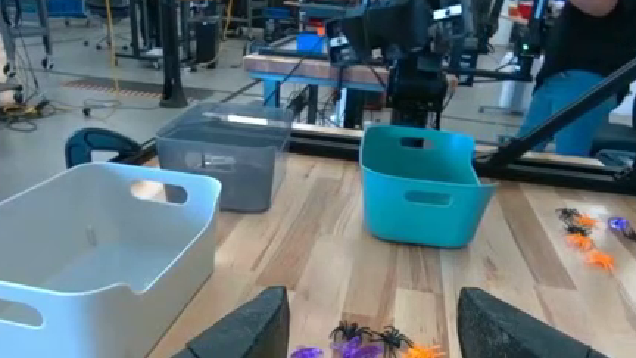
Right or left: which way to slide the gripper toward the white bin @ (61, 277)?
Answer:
Left.
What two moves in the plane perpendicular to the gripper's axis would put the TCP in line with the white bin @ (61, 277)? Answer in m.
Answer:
0.246 m to the left / 0.122 m down.
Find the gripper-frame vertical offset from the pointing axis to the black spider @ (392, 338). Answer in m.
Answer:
0.151 m down.
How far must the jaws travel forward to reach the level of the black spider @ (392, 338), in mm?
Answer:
225 mm.
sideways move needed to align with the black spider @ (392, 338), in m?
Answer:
0.034 m to the right.
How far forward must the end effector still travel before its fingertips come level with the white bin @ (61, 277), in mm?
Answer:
271 mm.
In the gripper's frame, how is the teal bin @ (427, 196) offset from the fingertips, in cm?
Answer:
8.3 cm to the right / 7.8 cm down / 37.1 cm forward.
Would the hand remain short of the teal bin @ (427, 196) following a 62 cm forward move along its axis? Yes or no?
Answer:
No.
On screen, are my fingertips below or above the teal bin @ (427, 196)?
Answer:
Below.
